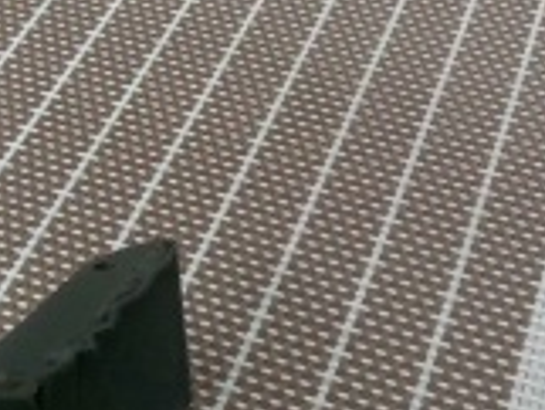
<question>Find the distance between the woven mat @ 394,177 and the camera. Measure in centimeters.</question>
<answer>12.0 cm.</answer>
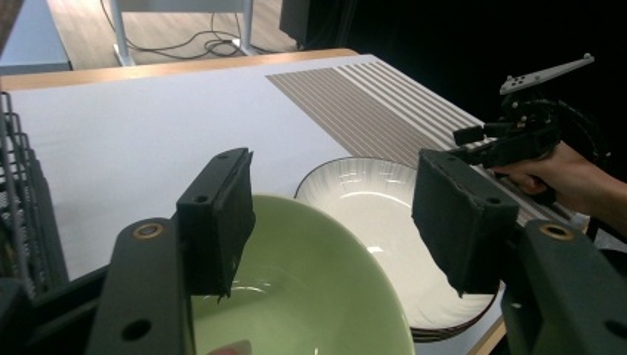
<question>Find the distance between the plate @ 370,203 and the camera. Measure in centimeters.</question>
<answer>33.8 cm.</answer>
